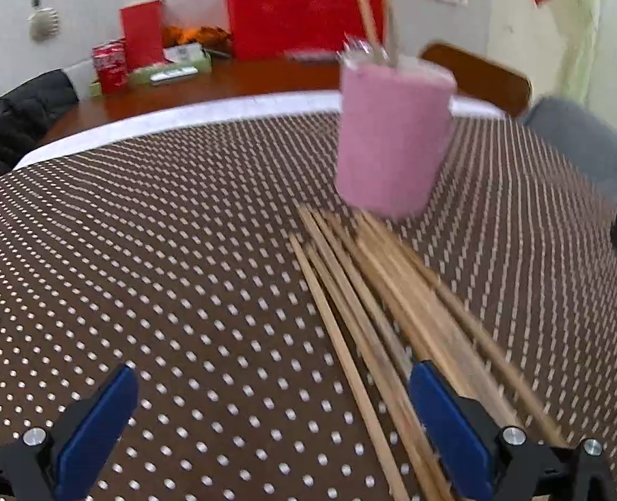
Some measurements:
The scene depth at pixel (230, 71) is 63.1 cm.
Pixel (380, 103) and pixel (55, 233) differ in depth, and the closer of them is pixel (380, 103).
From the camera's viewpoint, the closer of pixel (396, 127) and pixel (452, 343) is pixel (452, 343).
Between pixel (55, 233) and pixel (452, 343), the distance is 32.1 cm.
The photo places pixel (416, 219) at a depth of 26.3 cm.
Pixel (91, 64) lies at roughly 72.8 cm from the camera.
